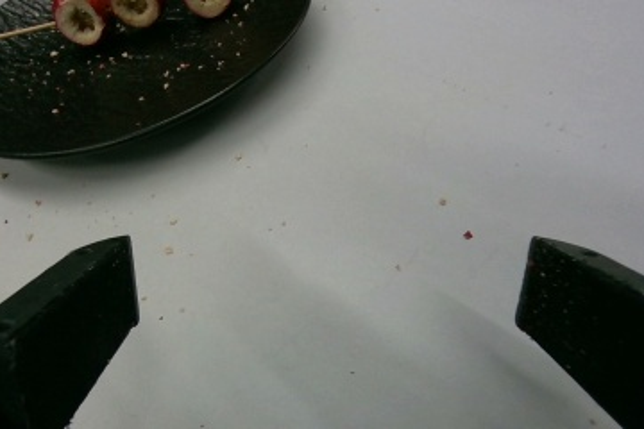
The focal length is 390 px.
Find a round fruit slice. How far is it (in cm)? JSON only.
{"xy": [72, 18], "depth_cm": 20.9}
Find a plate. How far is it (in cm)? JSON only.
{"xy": [40, 97], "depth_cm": 20.2}
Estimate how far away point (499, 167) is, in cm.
14.5
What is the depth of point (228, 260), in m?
0.141
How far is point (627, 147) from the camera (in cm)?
14.1
